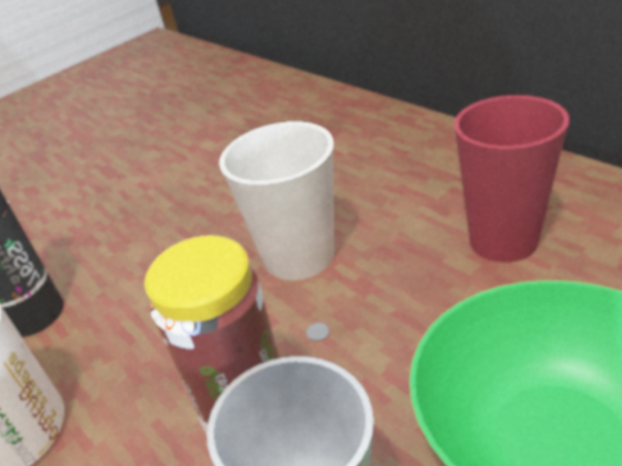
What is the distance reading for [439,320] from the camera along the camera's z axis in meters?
0.403

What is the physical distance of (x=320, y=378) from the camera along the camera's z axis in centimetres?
32.7

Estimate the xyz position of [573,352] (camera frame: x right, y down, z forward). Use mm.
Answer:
(170, 78, 414)

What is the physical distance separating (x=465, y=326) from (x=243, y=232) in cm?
26.0

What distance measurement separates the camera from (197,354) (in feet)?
1.085

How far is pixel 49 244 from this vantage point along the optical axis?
64.0 centimetres

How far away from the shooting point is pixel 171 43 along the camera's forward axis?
1.082 meters

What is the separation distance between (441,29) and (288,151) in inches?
11.69

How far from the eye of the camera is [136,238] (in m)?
0.622

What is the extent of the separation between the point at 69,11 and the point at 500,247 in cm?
89.1

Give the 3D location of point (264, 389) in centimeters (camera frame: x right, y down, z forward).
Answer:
(-2.6, 8.6, 33.1)

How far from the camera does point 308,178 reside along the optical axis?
46.4 centimetres

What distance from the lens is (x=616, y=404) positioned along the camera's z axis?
391 mm

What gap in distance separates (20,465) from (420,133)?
51.1 centimetres

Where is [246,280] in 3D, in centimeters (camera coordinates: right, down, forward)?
(-3.5, 2.6, 32.9)

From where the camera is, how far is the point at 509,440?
381 millimetres
